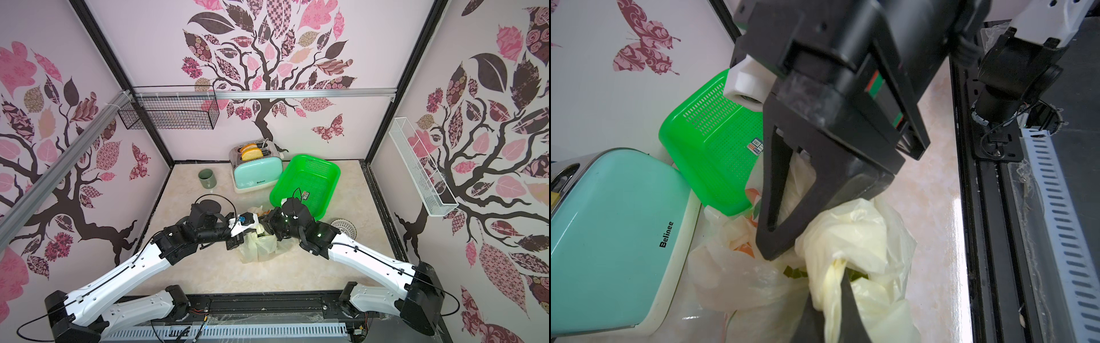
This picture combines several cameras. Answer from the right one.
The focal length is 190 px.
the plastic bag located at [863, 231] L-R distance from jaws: right 15 mm
